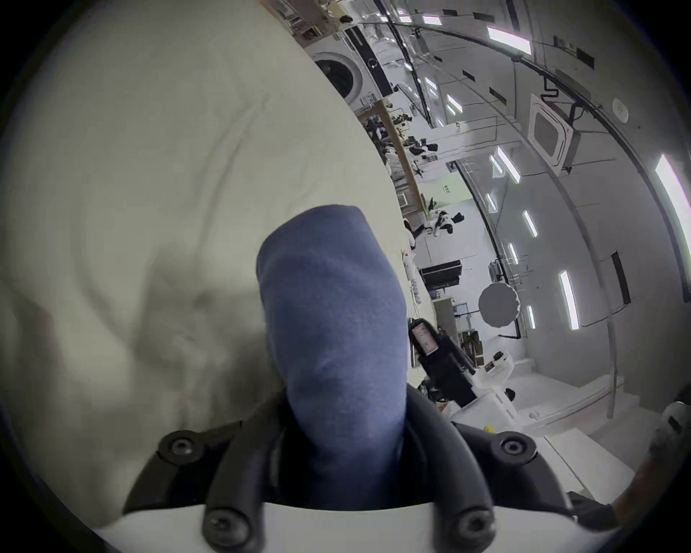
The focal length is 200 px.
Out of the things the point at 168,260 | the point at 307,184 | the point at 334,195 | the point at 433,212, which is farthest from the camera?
the point at 433,212

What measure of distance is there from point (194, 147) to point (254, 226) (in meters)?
0.092

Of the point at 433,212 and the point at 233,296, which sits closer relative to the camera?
the point at 233,296

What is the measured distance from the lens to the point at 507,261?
6601 millimetres

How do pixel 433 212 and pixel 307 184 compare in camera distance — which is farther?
pixel 433 212

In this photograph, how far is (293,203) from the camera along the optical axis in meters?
0.234

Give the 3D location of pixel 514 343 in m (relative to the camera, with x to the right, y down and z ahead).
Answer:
(6.738, 2.663, 6.099)

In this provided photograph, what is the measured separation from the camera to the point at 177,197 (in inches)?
4.10

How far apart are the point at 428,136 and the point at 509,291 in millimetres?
5465

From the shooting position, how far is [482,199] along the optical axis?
22.783 ft

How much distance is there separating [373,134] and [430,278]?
515.1 centimetres

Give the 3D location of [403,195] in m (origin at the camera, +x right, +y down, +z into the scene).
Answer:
(1.300, -1.841, 4.268)

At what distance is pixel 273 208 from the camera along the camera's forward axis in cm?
19.9

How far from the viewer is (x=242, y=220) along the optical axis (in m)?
0.159

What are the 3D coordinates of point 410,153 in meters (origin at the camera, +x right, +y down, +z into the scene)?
(1.401, -2.704, 3.813)

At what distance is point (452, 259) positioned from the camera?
455.8 centimetres

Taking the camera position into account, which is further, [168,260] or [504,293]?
[504,293]

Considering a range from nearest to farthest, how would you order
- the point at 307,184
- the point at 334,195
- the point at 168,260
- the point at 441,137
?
the point at 168,260 < the point at 307,184 < the point at 334,195 < the point at 441,137

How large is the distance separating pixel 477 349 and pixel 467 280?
9.433ft

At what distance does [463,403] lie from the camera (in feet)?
0.688

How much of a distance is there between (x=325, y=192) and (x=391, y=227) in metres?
0.471

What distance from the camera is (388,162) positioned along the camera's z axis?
4.201 metres

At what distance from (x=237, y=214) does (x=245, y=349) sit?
0.111m
